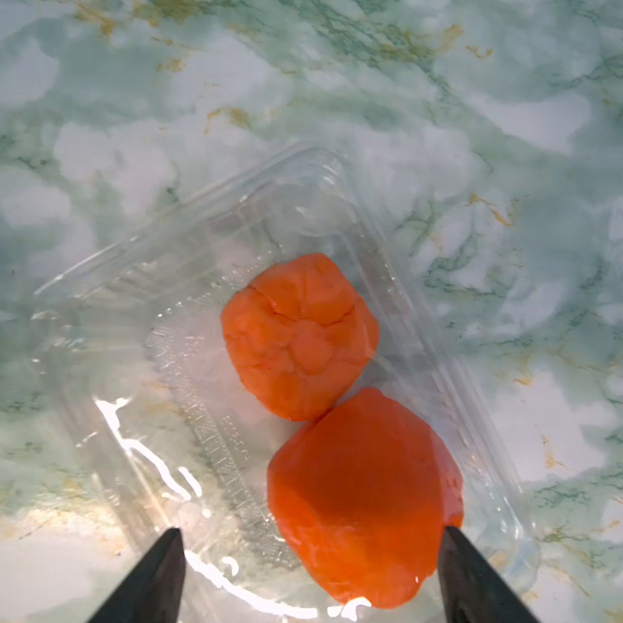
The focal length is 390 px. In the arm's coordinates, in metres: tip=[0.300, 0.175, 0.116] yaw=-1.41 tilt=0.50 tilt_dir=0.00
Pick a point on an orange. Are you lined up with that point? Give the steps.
Orange: at (363, 475)
Going straight down, the gripper lands at: (291, 482)
Error right in the picture ≈ 0.026 m
Error up in the picture ≈ 0.003 m
Picture right, in the arm's axes = (cos(yaw), sin(yaw)) = (cos(-1.41), sin(-1.41)) = (0.160, -0.987)
Picture up, in the arm's axes = (-sin(yaw), cos(yaw)) = (0.987, 0.160)
Move = error right × picture right + error up × picture up = 0.026 × (0.160, -0.987) + 0.003 × (0.987, 0.160) = (0.007, -0.025) m
New position = tip + move = (0.300, 0.175) + (0.007, -0.025) = (0.307, 0.150) m
Length of the move = √(0.007² + (-0.025)²) = 0.026 m
Lined up (within 0.02 m)? 0.026 ≥ 0.02, so no
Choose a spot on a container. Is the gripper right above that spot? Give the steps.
Container: at (175, 436)
Going straight down, the gripper lands at: (291, 482)
Error right in the picture ≈ -0.055 m
Error up in the picture ≈ 0.001 m
Picture right, in the arm's axes = (cos(yaw), sin(yaw)) = (cos(-1.41), sin(-1.41)) = (0.160, -0.987)
Picture up, in the arm's axes = (-sin(yaw), cos(yaw)) = (0.987, 0.160)
Move = error right × picture right + error up × picture up = -0.055 × (0.160, -0.987) + 0.001 × (0.987, 0.160) = (-0.008, 0.054) m
New position = tip + move = (0.300, 0.175) + (-0.008, 0.054) = (0.292, 0.229) m
Length of the move = √((-0.008)² + 0.054²) = 0.055 m
Lined up (within 0.02 m)? 0.055 ≥ 0.02, so no
